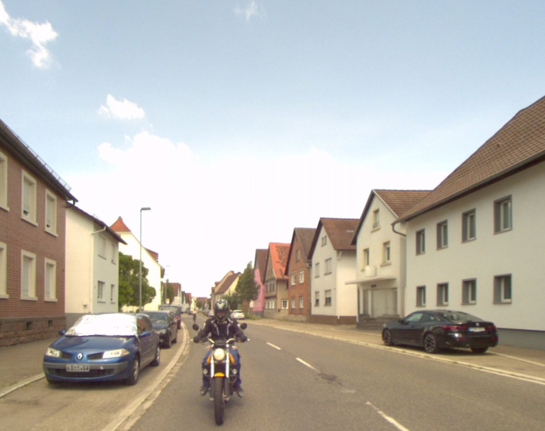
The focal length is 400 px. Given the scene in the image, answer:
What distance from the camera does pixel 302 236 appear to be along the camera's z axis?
45.2 m

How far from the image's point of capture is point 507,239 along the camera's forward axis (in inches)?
590

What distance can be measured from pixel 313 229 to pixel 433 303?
28.0 m

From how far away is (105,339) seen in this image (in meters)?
7.64

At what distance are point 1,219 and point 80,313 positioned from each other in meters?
11.8

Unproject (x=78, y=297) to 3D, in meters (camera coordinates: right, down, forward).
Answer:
(-11.93, 4.94, 23.30)

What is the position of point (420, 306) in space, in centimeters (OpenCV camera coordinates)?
(741, 468, 2040)

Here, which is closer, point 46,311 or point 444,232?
point 46,311

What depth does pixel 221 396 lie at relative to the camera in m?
5.09

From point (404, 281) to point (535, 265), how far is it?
30.6ft

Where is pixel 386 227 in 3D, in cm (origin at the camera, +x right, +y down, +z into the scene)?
(667, 88, 2498)

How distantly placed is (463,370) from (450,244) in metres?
9.22

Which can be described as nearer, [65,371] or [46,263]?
[65,371]

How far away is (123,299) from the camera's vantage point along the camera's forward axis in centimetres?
3114

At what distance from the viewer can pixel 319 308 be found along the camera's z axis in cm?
3732

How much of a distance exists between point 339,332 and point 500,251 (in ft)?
39.0

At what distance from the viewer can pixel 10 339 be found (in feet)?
41.2

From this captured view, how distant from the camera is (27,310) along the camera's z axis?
1427cm

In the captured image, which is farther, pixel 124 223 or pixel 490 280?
pixel 124 223

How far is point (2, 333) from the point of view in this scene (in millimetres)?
12080

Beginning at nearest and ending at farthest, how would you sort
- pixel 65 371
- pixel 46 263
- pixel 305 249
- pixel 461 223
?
pixel 65 371 < pixel 46 263 < pixel 461 223 < pixel 305 249

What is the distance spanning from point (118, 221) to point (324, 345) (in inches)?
2061

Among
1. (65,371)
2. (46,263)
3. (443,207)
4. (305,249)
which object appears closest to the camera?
(65,371)
